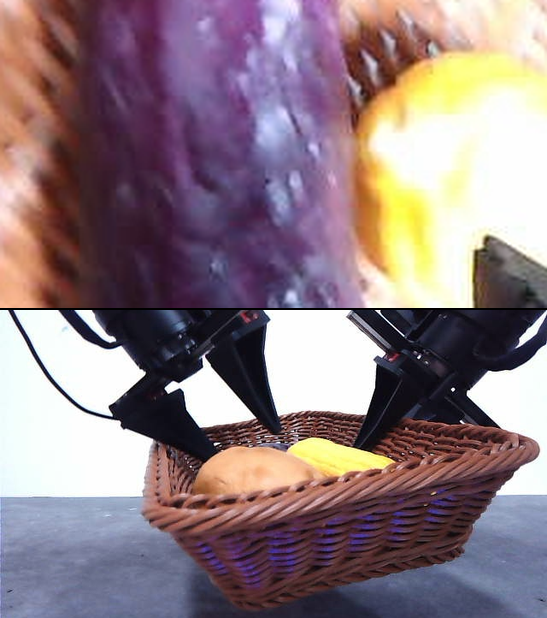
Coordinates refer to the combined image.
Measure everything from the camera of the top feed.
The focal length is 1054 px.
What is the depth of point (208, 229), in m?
0.114
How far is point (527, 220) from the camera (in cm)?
13.3
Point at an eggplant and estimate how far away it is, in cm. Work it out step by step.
Pixel: (227, 199)
Endpoints: (80, 84), (345, 76)
Size in pixels = √((345 - 80)² + (84 - 76)²) = 265 px
Real size ≈ 3.1 cm
Depth = focal length × real size / size in pixels = 1054 × 3.1 / 265 = 12.3 cm
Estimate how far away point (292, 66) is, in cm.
11.9
